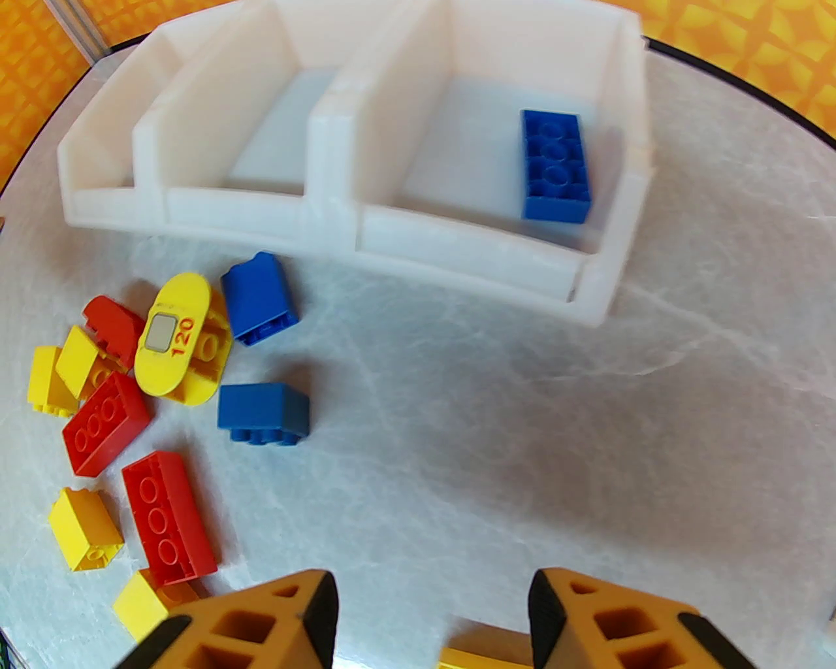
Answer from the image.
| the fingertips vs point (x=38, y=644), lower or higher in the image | Higher. |
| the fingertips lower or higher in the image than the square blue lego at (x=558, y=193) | Lower. |
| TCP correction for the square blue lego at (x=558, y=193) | Right: 6.2 cm and up: 6.7 cm. |
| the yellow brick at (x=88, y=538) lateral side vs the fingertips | Left. |
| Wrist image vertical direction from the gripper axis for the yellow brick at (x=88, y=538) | Down. |
